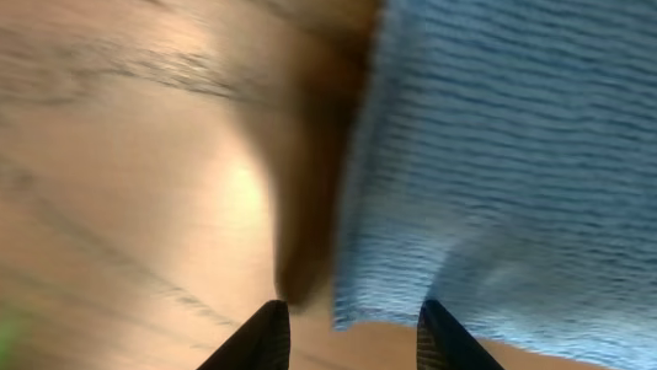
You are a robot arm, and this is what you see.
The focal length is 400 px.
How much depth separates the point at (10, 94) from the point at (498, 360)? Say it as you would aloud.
Three centimetres.
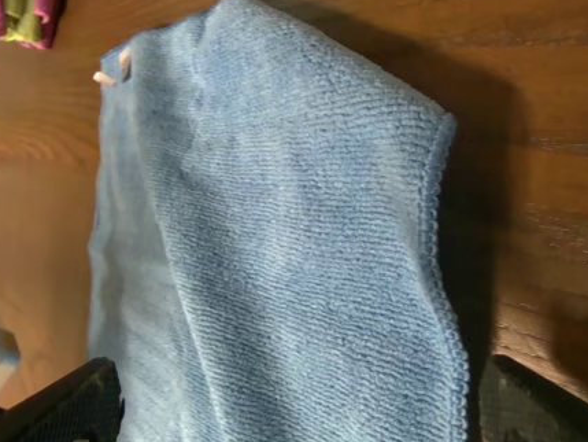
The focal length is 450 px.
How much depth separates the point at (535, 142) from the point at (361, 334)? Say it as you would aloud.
Three centimetres.
